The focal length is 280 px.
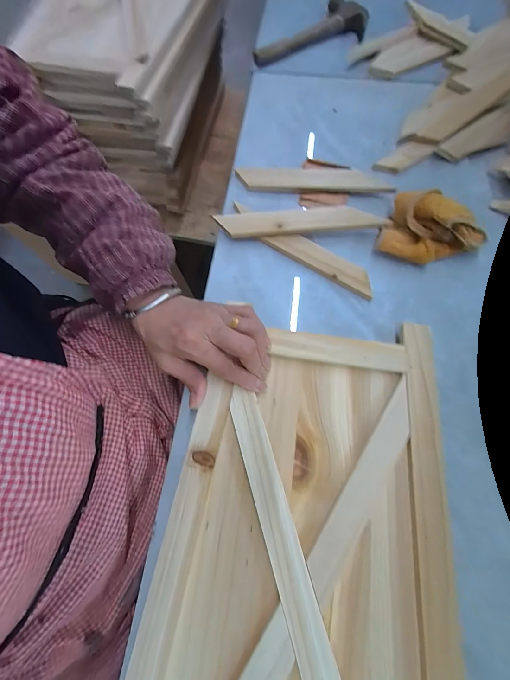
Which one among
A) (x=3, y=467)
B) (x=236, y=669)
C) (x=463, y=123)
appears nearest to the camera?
(x=3, y=467)

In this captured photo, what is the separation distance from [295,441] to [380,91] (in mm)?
502

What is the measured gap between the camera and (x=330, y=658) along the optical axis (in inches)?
8.08

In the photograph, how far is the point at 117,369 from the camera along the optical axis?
28.9cm

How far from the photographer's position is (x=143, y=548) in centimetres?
27.2

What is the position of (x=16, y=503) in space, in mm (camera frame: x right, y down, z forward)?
(-118, 81, 138)

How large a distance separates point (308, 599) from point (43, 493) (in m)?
0.20

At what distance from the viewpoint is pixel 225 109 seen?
2.407 feet

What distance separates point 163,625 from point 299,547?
119mm

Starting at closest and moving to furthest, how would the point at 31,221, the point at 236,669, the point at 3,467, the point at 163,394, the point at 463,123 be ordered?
the point at 3,467
the point at 236,669
the point at 31,221
the point at 163,394
the point at 463,123

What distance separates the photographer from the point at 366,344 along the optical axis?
0.899 ft

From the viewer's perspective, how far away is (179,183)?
22.57 inches

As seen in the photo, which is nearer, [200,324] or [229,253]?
[200,324]

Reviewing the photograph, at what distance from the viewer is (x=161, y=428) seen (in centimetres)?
30.6

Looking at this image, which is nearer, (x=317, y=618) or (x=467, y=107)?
(x=317, y=618)

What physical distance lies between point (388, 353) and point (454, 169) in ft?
0.93

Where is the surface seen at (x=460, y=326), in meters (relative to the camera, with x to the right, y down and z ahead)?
(0.219, -0.015, 0.297)

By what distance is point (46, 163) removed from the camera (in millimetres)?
216

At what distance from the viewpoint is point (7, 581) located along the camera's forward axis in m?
0.14

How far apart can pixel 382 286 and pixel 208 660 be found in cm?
36.4

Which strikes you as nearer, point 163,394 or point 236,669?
point 236,669

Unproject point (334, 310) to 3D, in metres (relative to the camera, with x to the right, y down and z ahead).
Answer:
(0.088, -0.033, 0.309)

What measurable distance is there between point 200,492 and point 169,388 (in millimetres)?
115
